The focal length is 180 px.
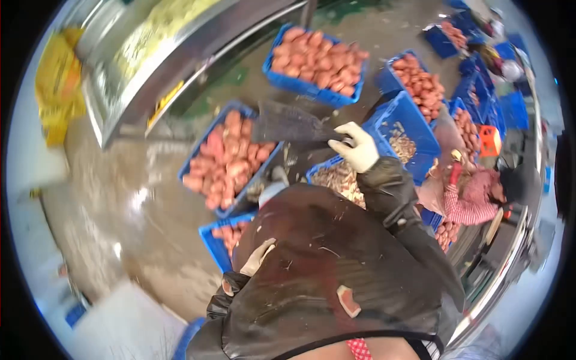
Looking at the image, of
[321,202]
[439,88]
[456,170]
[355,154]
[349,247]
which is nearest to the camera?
[349,247]

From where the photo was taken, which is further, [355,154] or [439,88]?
[439,88]

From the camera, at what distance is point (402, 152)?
1265 mm

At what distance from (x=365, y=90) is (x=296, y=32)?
702 mm

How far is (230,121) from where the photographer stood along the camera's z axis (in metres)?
0.93

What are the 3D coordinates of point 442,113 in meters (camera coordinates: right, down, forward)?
(1.152, -0.470, 0.956)

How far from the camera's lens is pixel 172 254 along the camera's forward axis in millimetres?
1346

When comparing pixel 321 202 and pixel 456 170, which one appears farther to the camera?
pixel 456 170

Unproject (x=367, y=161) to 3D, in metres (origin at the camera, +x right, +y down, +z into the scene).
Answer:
(0.154, -0.030, 0.341)

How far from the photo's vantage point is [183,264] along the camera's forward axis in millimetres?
1310

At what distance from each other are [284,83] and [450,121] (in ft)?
4.21

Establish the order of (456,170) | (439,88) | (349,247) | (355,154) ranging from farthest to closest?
(439,88) > (456,170) > (355,154) > (349,247)

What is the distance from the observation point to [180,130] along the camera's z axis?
3.898 ft

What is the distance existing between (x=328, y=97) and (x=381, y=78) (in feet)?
2.00

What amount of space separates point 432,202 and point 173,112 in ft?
6.33

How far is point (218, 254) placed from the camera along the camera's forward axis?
41.57 inches

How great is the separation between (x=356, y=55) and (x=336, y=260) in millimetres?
1120

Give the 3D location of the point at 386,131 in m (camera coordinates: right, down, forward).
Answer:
(0.747, -0.347, 1.236)

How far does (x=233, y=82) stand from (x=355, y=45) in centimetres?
87.8

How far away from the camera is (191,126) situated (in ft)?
3.96

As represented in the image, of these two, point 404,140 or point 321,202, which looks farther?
point 404,140

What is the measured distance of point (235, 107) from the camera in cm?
90.6

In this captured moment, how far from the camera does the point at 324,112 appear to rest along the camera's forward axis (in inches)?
49.26
